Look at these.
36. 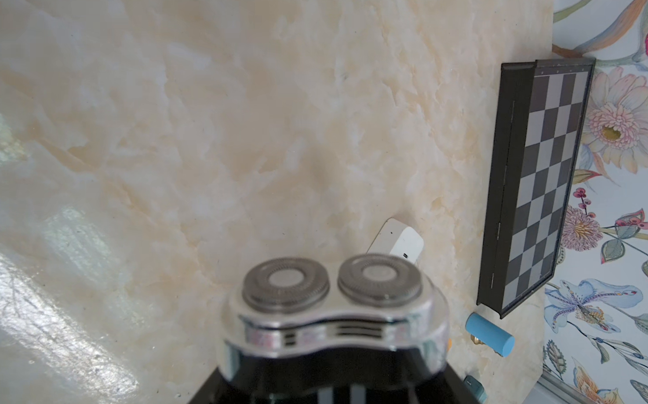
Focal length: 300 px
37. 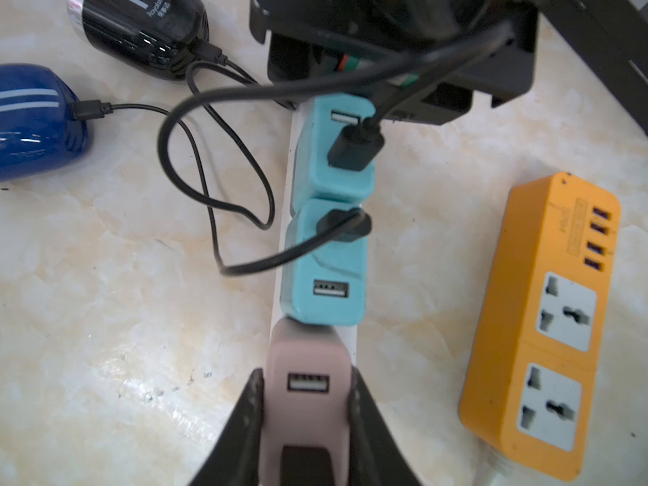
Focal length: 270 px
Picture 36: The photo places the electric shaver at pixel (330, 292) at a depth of 66 mm.
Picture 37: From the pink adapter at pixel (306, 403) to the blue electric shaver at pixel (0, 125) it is 185 mm.
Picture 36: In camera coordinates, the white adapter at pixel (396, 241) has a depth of 273 mm.
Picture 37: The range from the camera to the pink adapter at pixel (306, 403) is 80 mm.
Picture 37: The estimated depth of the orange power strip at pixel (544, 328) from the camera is 167 mm.
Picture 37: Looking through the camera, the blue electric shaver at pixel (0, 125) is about 117 mm away.
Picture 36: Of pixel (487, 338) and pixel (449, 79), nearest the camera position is pixel (449, 79).
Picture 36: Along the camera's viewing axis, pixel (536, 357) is 658 mm out.
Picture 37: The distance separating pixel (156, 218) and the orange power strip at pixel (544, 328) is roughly 235 mm.
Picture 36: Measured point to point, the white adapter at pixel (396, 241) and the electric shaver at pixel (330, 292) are 218 mm apart.
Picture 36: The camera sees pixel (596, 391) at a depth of 649 mm.
